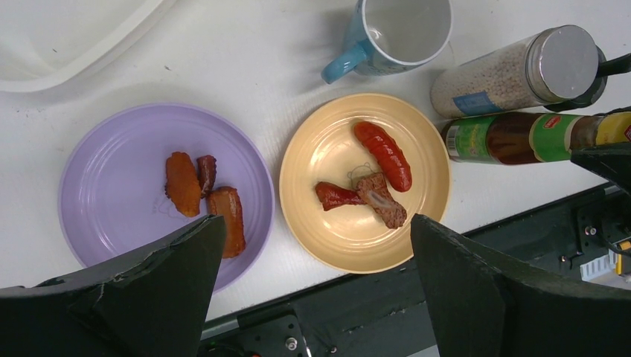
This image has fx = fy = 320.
**Question:** The yellow plate near x=344, y=236 or the purple plate near x=119, y=213: which is closer to the fingertips of the gripper?
**Answer:** the yellow plate

**Question:** To get to the blue mug, does the yellow plate near x=344, y=236 need to travel up or down in the frame?
**Answer:** up

**Question:** To get the purple plate near x=119, y=213 over to the blue mug, would it have to go right or left in the image?
**Answer:** right

**Question:** Is 58 cm of forward travel enough to carry the fingertips beyond the point where they line up with the blue mug? Reply YES or NO.
**Answer:** YES

